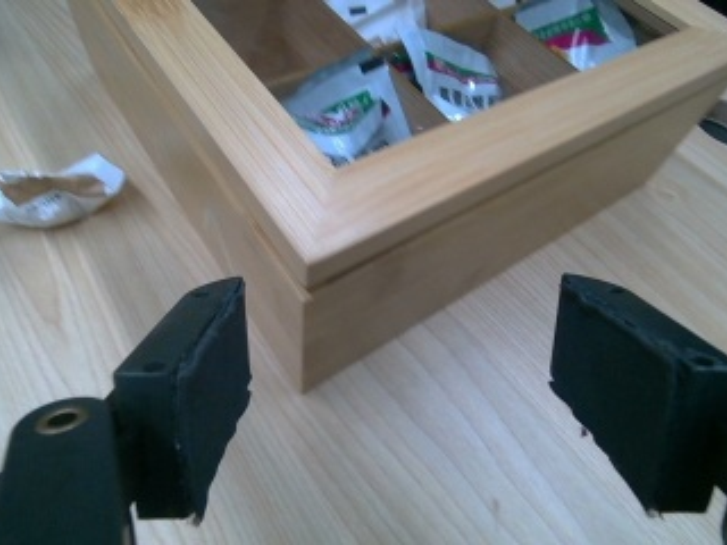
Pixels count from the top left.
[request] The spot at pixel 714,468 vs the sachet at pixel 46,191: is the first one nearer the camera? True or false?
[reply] true
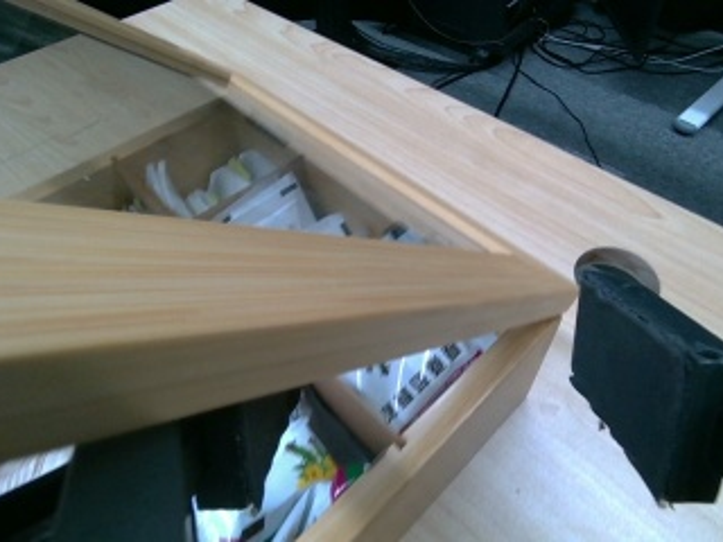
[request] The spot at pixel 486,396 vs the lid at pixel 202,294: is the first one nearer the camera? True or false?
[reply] false
